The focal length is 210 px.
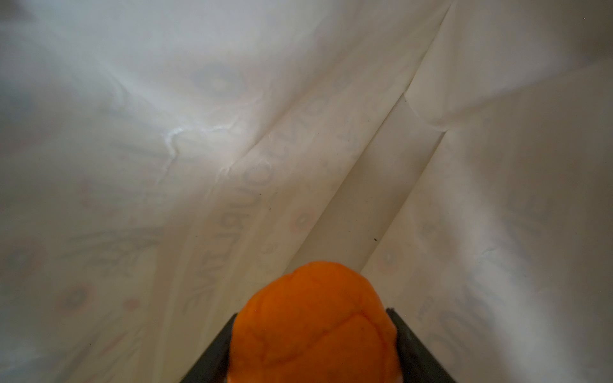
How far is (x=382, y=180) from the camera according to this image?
23.7 centimetres

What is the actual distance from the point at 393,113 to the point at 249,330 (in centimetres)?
22.9

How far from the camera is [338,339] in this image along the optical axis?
0.068 m

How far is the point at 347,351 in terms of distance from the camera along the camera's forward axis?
6.7 centimetres

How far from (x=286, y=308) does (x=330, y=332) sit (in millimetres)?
16

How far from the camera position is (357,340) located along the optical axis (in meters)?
0.069

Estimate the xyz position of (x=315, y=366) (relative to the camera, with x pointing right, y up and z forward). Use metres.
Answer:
(0.001, -0.046, 0.064)

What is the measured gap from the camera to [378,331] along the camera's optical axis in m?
0.071

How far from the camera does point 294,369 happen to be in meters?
0.064

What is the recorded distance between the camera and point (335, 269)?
0.274ft

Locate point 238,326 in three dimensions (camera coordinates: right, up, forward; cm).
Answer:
(-2.5, -4.0, 7.2)

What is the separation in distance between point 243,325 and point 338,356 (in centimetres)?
3.2

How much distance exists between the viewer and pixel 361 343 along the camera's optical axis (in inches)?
2.68

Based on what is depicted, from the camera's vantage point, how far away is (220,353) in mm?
66

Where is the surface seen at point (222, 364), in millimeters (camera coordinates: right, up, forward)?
(-27, -46, 64)

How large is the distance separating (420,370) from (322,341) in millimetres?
28
